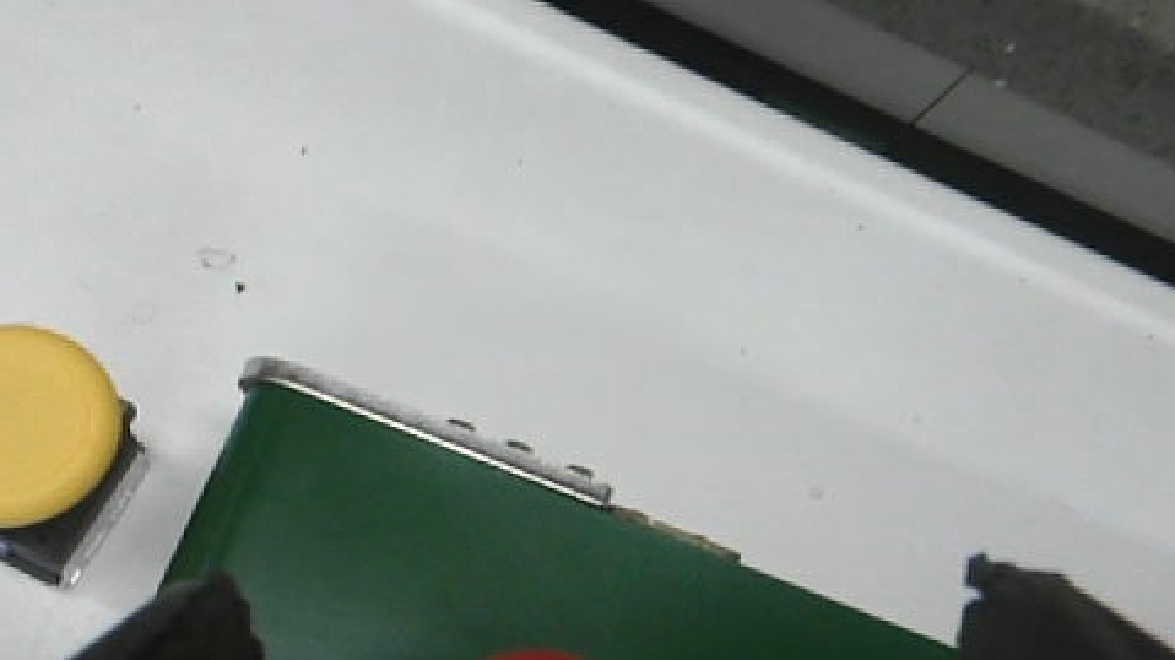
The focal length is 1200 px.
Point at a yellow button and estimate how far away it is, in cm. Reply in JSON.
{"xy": [6, 418], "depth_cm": 22.3}
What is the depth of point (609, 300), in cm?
34.8
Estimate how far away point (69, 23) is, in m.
0.327
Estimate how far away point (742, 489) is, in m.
0.342
